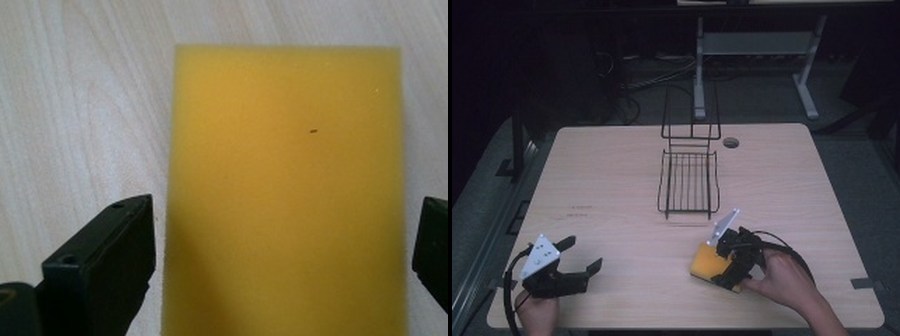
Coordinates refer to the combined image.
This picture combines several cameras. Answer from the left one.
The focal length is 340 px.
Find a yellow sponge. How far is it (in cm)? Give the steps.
Location: (282, 211)
Endpoints: (169, 210), (401, 210)
Span in pixels = 401 - 169 = 232 px
Real span ≈ 6.6 cm
Depth = focal length * real span / span in pixels = 340 * 6.6 / 232 = 9.7 cm
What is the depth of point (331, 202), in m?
0.095
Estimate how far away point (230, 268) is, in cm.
9.4
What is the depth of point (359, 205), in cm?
9.5
